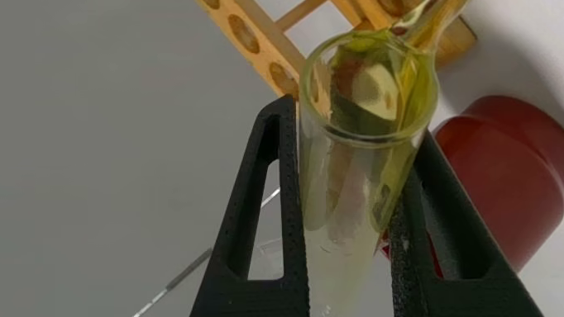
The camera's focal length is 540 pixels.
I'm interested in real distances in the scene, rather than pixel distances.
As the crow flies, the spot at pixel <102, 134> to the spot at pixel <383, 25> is 0.246 metres.
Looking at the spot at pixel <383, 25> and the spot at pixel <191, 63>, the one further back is the spot at pixel <191, 63>.
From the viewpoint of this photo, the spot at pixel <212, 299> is 0.081 metres away.
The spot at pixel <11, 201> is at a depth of 0.402 metres.
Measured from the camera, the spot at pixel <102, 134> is 0.425 metres away.
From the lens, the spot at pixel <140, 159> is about 0.428 metres away.
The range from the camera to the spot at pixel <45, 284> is 0.400 metres.
